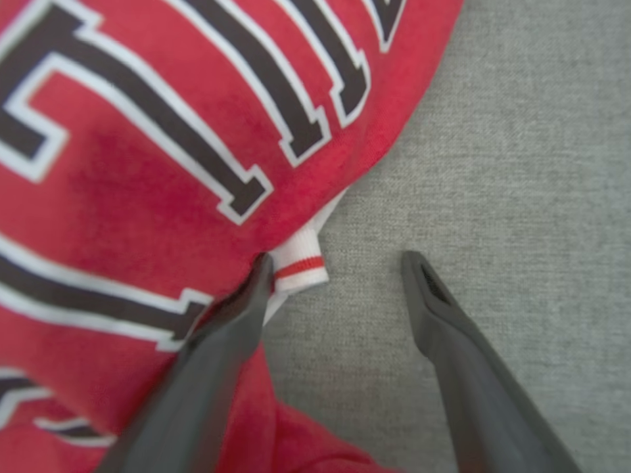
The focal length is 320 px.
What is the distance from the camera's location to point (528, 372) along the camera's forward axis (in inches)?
3.46

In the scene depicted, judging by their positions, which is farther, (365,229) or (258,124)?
(365,229)

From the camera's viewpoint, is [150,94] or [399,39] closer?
[150,94]

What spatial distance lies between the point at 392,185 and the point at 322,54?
47 mm

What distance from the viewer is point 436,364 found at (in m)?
0.079

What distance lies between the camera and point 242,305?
0.083 m

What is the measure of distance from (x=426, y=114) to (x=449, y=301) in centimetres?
5.9

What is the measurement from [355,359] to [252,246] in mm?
44

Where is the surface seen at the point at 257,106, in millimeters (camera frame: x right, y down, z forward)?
(-11, -24, 61)

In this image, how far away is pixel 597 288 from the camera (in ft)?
0.291

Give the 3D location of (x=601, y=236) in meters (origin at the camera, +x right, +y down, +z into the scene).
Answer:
(0.083, 0.000, 0.090)

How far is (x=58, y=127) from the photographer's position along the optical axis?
4.7cm

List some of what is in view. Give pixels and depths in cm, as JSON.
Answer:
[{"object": "garment", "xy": [100, 171], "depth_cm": 5.2}]

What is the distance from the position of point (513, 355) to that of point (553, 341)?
0.012m

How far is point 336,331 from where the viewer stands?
0.314 ft

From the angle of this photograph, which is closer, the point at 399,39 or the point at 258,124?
the point at 258,124

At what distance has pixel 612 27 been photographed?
0.101 m

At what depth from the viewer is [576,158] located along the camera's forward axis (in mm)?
95
